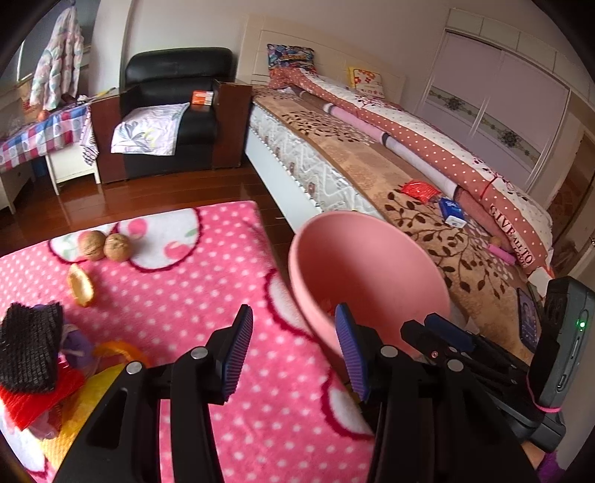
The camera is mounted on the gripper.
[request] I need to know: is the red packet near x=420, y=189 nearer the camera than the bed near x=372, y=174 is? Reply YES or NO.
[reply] YES.
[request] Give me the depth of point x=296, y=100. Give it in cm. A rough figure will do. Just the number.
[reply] 107
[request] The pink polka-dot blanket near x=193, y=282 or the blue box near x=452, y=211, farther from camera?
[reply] blue box
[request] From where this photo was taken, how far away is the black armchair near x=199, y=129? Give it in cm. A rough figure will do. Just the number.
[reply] 102
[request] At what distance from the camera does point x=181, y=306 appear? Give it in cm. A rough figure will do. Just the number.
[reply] 21
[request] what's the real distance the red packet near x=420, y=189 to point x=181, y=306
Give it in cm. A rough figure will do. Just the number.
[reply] 52
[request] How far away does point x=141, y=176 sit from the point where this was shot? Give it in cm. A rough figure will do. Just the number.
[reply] 106
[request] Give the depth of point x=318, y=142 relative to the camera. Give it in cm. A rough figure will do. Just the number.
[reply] 66
